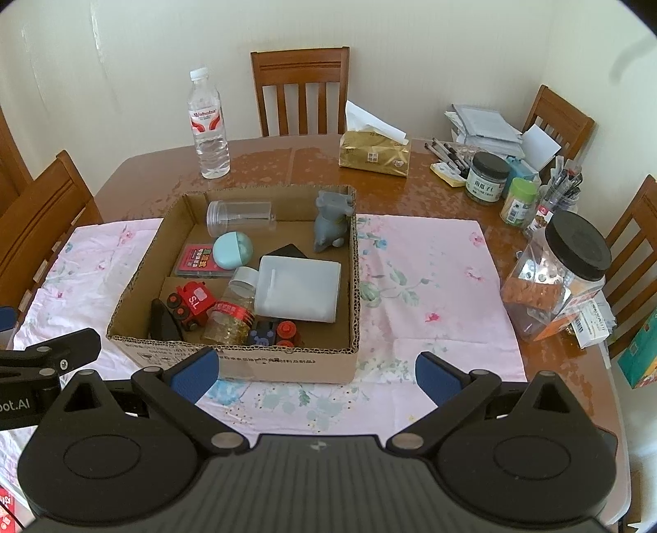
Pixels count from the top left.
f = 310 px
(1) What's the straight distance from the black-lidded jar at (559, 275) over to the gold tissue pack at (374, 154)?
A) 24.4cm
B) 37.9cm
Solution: B
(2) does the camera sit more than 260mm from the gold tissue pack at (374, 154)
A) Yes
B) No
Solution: A
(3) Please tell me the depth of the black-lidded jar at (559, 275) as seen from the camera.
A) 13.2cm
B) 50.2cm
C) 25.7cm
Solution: C
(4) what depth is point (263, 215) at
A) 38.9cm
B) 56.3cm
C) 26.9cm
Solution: A
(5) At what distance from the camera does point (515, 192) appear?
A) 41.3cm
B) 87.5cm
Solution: A
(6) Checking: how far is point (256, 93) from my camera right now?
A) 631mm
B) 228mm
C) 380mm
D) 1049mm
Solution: D
